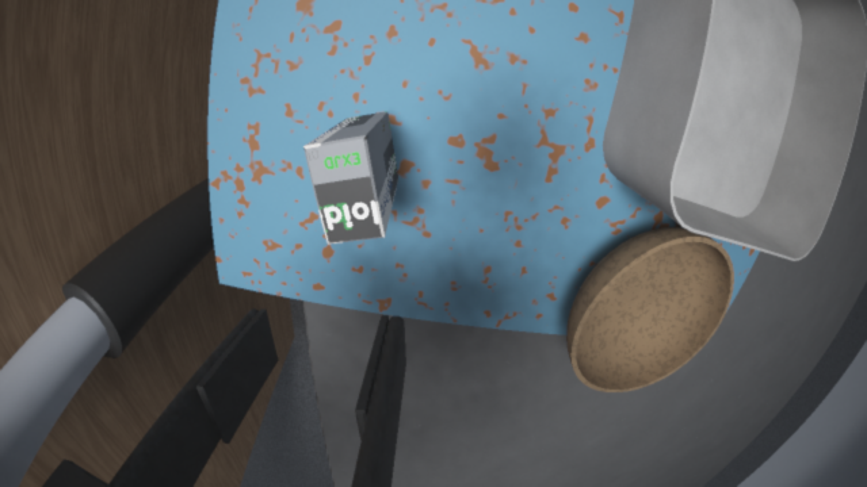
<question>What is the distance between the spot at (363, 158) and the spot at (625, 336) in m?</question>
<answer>0.229 m</answer>
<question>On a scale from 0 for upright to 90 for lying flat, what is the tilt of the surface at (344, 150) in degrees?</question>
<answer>90°</answer>
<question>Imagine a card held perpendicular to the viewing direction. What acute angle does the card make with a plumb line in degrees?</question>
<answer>62°</answer>
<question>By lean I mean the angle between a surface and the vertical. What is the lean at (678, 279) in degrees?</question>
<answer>58°</answer>
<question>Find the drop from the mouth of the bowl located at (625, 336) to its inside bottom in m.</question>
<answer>0.042 m</answer>
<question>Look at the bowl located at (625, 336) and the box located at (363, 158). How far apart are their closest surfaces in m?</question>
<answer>0.113 m</answer>
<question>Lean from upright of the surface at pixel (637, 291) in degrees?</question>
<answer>90°</answer>
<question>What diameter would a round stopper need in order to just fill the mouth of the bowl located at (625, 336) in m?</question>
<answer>0.118 m</answer>
